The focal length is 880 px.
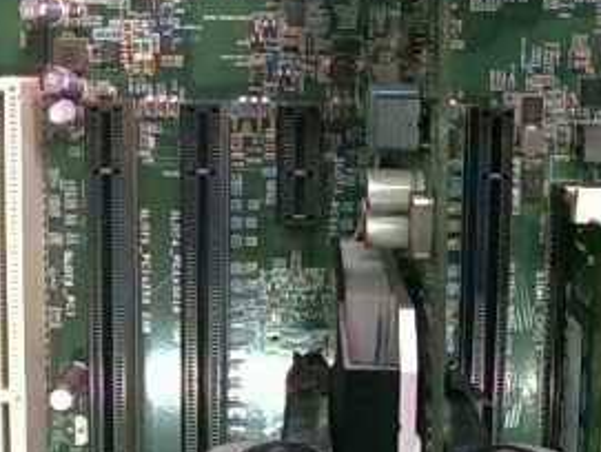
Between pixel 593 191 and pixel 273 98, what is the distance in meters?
0.070

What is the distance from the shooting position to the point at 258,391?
0.203 meters

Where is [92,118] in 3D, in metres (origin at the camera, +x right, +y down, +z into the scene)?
(-0.045, -0.023, 0.189)

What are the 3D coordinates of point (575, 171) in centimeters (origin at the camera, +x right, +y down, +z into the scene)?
(6.1, -1.2, 19.1)

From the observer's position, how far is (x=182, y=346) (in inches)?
7.93

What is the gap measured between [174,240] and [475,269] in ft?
0.219

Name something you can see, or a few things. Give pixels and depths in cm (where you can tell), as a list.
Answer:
- motherboard (249, 18): 18.7 cm
- RAM stick (584, 309): 18.2 cm
- gpu (378, 399)

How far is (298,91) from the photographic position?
19.0 centimetres

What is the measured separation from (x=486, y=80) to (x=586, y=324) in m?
0.055

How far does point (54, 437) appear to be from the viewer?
20.5 centimetres

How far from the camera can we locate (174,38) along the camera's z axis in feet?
0.619

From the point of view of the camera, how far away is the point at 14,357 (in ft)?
0.628

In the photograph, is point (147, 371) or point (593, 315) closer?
point (593, 315)

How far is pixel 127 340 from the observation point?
0.201 metres

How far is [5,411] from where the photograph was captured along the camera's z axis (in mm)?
193

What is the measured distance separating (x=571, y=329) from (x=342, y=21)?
84mm
